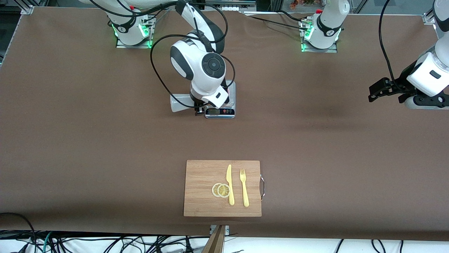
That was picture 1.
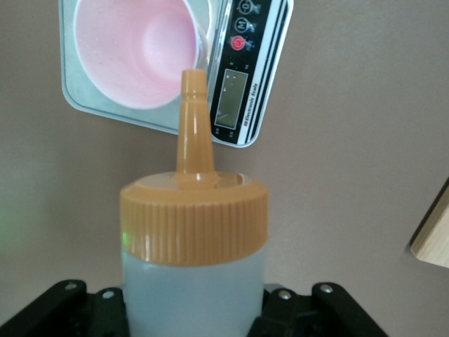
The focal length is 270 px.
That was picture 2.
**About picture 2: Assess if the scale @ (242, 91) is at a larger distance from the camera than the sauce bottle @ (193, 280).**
Yes

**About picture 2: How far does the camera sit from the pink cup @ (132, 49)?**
Approx. 21.2 centimeters

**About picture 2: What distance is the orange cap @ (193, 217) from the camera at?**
Approx. 9.5 centimeters

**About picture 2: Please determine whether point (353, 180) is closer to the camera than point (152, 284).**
No

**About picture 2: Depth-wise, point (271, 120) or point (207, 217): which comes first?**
Point (207, 217)

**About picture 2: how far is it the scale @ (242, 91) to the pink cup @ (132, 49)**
Approx. 10.2 centimeters

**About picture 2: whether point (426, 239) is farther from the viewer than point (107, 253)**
No

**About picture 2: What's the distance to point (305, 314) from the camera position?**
Approx. 9.9 centimeters

